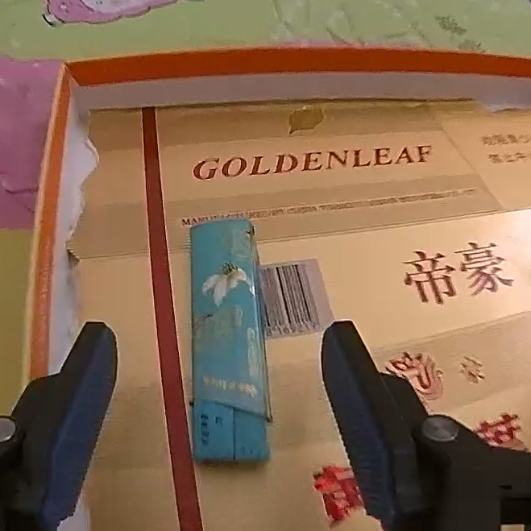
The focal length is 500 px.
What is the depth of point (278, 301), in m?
0.17
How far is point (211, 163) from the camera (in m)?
0.21
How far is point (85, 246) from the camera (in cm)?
17.9
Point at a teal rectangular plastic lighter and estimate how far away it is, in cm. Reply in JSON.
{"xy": [230, 367], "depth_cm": 13.9}
